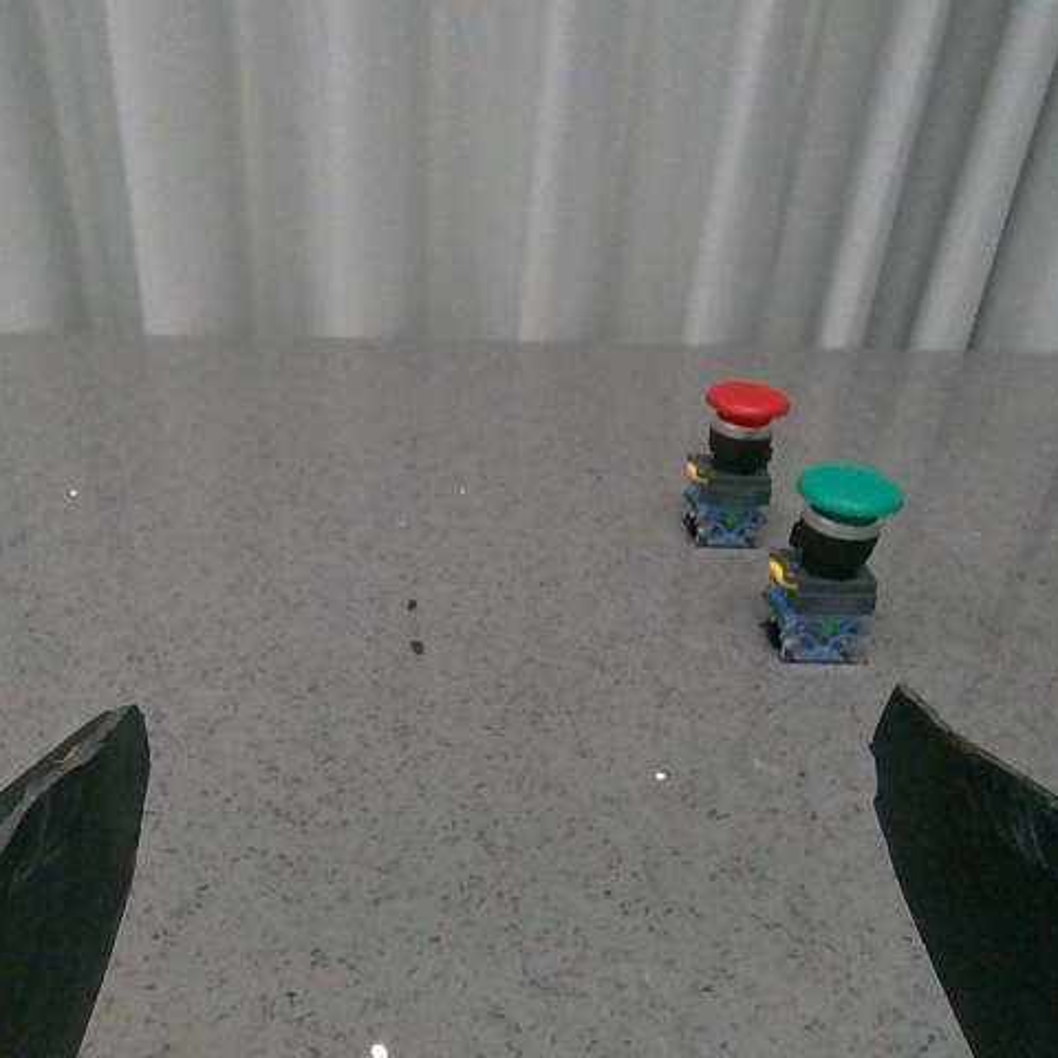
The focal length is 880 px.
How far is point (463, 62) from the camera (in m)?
0.659
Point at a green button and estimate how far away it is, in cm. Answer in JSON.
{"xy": [849, 494], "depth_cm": 32.6}
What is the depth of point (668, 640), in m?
0.370
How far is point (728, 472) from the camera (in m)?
0.423
